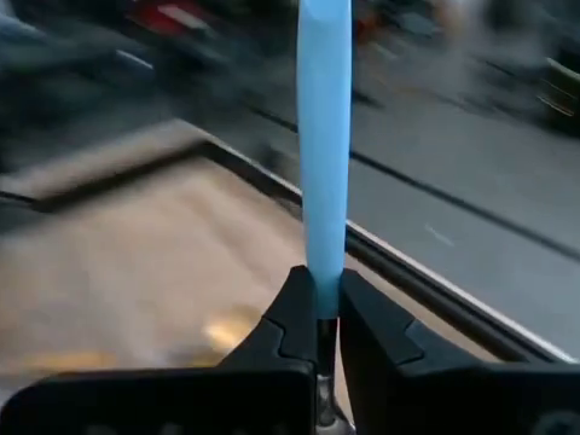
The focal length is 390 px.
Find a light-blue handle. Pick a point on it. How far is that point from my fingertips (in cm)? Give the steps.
Where the fingertips would meet: pixel (335, 283), depth ≈ 10.9 cm
Light-blue handle: pixel (323, 145), depth ≈ 8.9 cm
Ahead = object depth − fingertip depth = 8.9 − 10.9 = -2.0 cm
Right of the fingertips ≈ -0.5 cm
Down from the fingertips ≈ -3.5 cm
Straight-line distance = √(ahead² + right² + down²) = √((-2.0)² + (-0.5)² + (-3.5)²) = 4.1 cm
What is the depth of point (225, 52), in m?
3.24
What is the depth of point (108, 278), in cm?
42.9
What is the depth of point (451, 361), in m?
0.06
